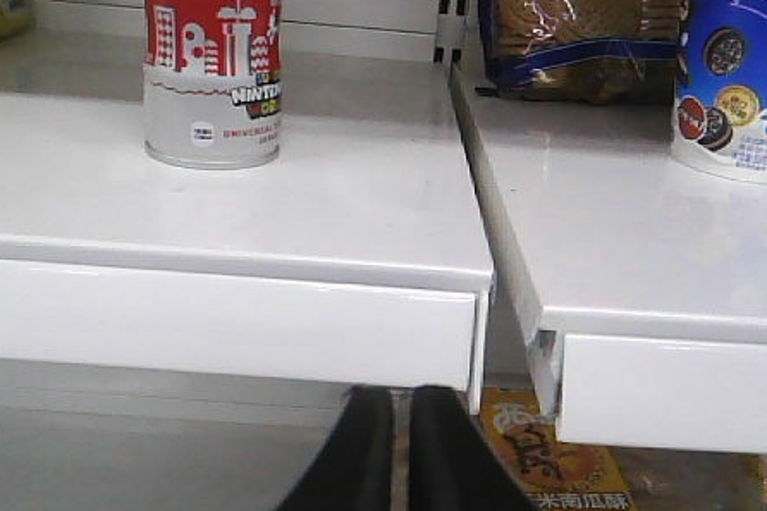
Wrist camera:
the yellow label at [575, 482] L-R distance from jaws:
right by 10 centimeters
Image-frame vertical shift to point the gripper at the yellow label at [575, 482]:
down
fingertips to the yellow label at [575, 482] along approach axis:
30 centimeters
